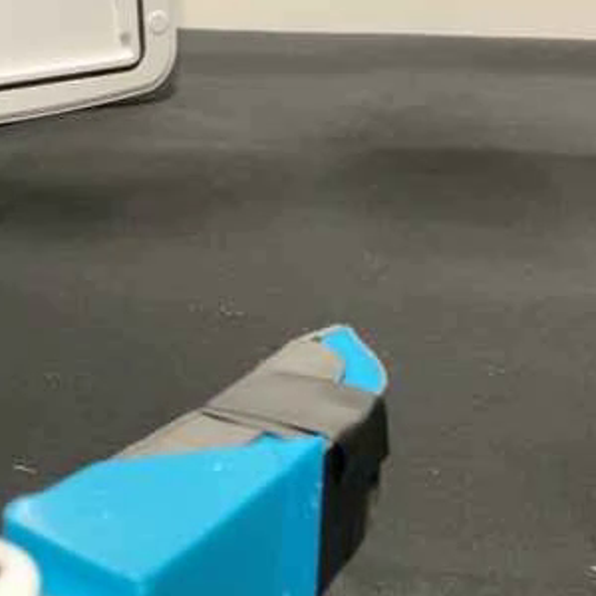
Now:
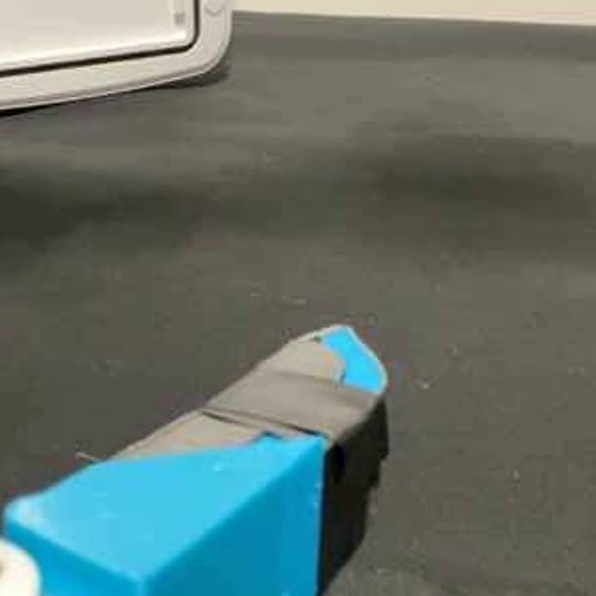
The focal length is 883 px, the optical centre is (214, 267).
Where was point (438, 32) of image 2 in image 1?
[378, 46]
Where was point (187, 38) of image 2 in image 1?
[133, 57]
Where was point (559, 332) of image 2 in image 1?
[494, 334]
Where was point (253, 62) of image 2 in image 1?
[199, 79]
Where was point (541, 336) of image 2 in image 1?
[478, 338]
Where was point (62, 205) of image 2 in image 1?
[14, 223]
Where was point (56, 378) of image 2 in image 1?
[11, 394]
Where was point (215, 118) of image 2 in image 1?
[163, 134]
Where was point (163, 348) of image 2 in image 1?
[117, 361]
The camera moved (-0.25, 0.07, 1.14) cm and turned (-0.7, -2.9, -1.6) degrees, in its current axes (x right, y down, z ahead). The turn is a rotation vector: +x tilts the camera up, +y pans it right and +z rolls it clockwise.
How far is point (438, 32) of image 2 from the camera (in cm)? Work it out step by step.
Match in image 1: (378, 46)
Lens distortion: small
With the camera's turn undone = (378, 46) rotated by (0.7, 2.9, 1.6) degrees = (432, 37)
Parallax in x = 432 - 438 = -6 px, too small to triangulate
Depth ≈ 78.7 cm
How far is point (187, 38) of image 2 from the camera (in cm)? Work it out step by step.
Match in image 1: (133, 57)
Lens distortion: small
With the camera's turn undone = (133, 57) rotated by (0.7, 2.9, 1.6) degrees = (184, 45)
Parallax in y = 45 - 38 = 7 px, too small to triangulate
Depth ≈ 65.1 cm
